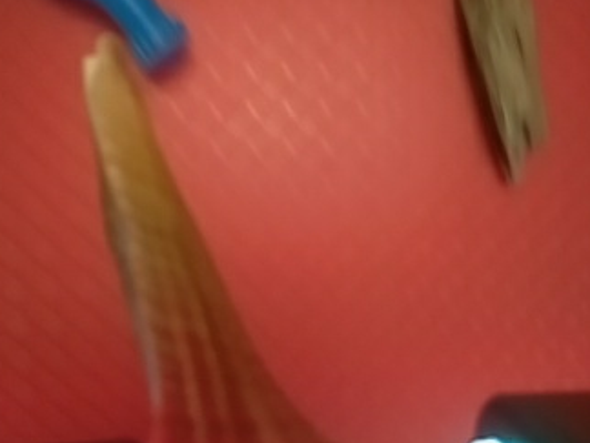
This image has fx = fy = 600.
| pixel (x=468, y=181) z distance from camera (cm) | 20.0 |
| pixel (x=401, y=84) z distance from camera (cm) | 19.7 |
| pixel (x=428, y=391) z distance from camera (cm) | 20.4 |
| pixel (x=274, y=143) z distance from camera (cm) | 19.7 |
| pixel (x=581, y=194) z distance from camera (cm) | 20.2 |
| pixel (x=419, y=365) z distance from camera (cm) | 20.3 |
